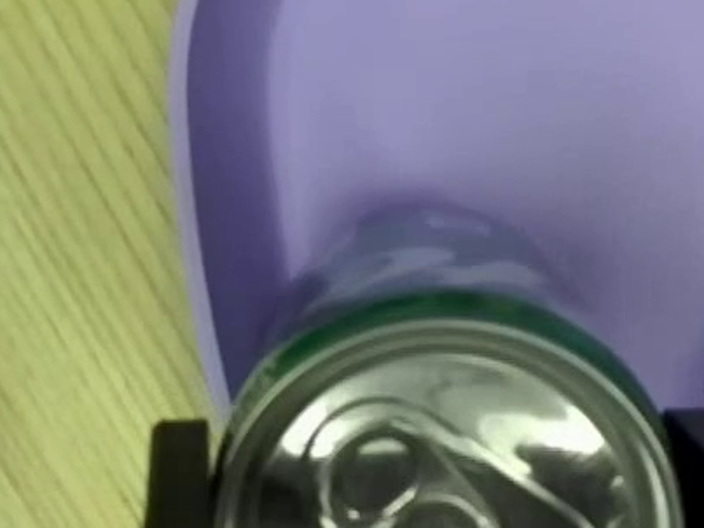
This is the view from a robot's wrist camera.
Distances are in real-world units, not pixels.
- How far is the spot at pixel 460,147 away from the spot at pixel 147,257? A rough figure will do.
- Straight line: 7 centimeters.
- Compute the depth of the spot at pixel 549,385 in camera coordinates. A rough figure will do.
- About 15 centimeters.
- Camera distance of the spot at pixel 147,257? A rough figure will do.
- 27 centimeters, roughly.
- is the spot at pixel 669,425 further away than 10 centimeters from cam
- Yes.
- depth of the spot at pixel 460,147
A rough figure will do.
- Roughly 26 centimeters from the viewpoint.
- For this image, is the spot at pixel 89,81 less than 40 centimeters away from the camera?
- Yes.
